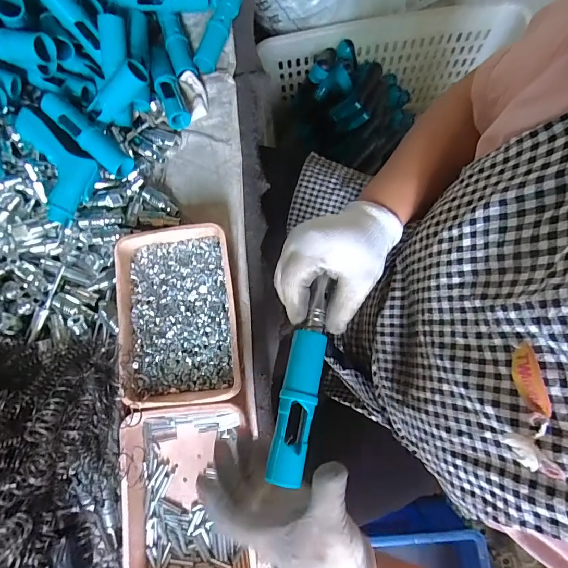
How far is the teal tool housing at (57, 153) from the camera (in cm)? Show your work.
Edge pixels: (24, 106), (68, 223)
True span ≈ 14.9 cm
Span in pixels = sqrt((68 - 24)^2 + (223 - 106)^2) = 125 px
Focal length ≈ 360 px
Depth = focal length * true span / span in pixels = 360 * 14.9 / 125 = 42.9 cm
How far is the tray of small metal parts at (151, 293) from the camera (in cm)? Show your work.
Edge pixels: (180, 225), (180, 405)
True span ≈ 21.3 cm
Span in pixels = 405 - 225 = 180 px
Depth = focal length * true span / span in pixels = 360 * 21.3 / 180 = 42.6 cm
